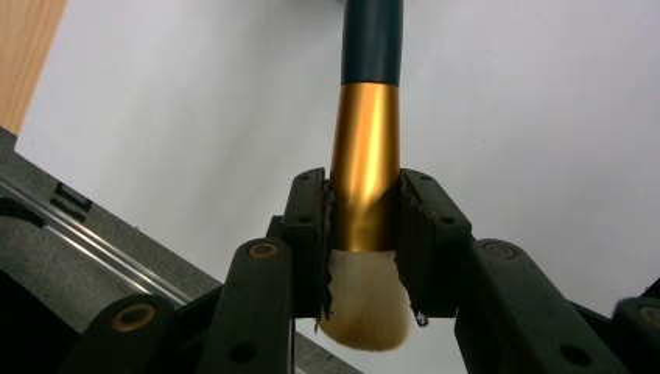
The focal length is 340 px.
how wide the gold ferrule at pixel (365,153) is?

about 2.0 cm

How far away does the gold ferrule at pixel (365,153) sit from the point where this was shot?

about 9.8 cm

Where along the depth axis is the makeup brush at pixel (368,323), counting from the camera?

about 9.3 cm

